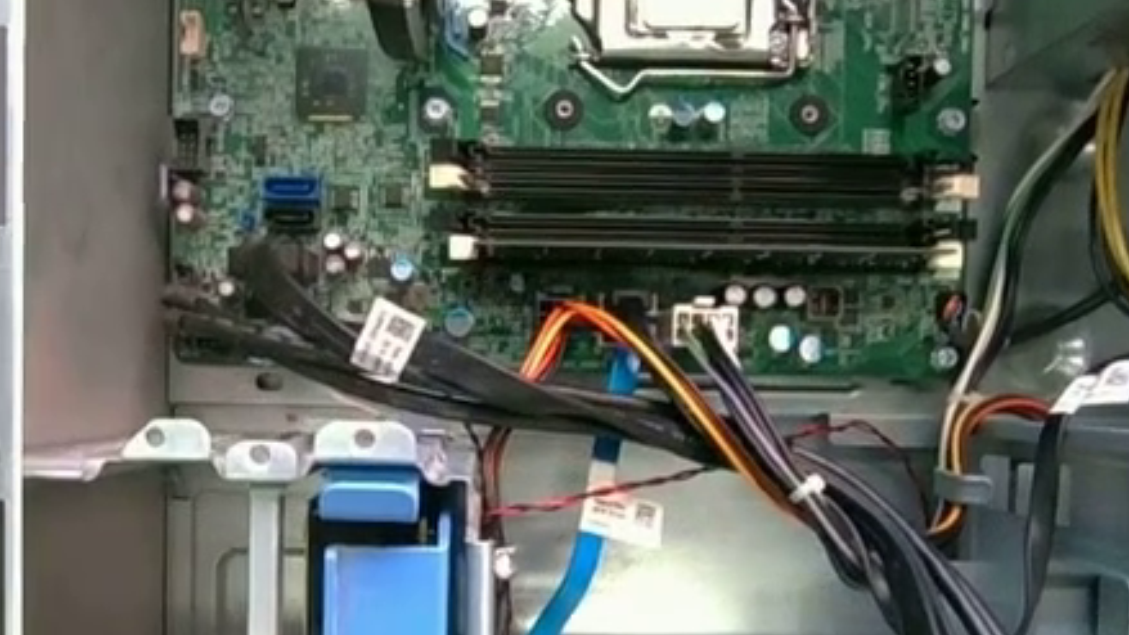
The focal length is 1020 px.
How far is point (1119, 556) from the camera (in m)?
0.235
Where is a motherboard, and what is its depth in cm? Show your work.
Location: (528, 50)
Edge pixels: (174, 80), (974, 88)
Size in pixels = sqrt((974 - 174)^2 + (88 - 80)^2) = 800 px
Actual size: about 24.4 cm
Depth = focal length * actual size / size in pixels = 1020 * 24.4 / 800 = 31.1 cm
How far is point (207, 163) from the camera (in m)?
0.306
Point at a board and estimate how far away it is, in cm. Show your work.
Location: (281, 75)
Edge pixels: (174, 74), (971, 89)
Size in pixels = sqrt((971 - 174)^2 + (89 - 74)^2) = 797 px
Actual size: about 24.3 cm
Depth = focal length * actual size / size in pixels = 1020 * 24.3 / 797 = 31.1 cm
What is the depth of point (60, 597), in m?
0.244
